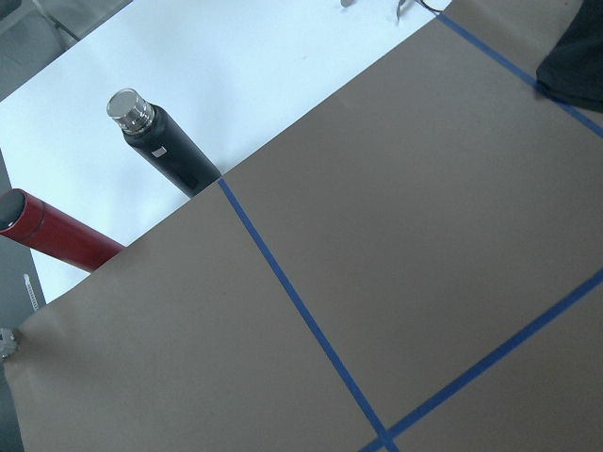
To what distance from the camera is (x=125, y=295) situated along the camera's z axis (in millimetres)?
615

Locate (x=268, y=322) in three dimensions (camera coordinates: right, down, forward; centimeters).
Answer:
(-4.1, 11.6, 53.9)

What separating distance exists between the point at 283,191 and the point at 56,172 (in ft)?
1.879

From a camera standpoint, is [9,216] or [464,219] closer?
[464,219]

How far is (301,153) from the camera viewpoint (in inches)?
24.44

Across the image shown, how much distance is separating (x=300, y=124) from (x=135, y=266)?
314 millimetres

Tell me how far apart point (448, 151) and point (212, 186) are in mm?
331

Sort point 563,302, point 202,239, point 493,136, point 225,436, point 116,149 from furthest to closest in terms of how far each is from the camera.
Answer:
1. point 116,149
2. point 202,239
3. point 493,136
4. point 225,436
5. point 563,302

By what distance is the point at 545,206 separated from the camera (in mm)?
494

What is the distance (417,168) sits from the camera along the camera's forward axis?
0.561 m

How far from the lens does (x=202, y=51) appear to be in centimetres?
92.1

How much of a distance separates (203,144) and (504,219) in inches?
21.41

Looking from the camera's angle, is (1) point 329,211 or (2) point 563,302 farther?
(1) point 329,211

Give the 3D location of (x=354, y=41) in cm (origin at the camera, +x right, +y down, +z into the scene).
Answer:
(9.7, -34.4, 80.8)

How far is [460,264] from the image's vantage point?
498 mm

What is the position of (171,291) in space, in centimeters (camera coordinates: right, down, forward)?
(-17.7, 8.6, 59.6)

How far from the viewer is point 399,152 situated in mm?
577

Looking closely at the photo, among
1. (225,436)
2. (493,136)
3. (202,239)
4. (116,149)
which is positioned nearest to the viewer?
(225,436)

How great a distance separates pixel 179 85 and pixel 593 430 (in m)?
0.867

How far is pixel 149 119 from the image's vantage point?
59.8cm

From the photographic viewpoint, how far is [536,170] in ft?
1.683

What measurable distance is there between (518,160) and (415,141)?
0.416 feet

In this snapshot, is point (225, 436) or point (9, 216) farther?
point (9, 216)
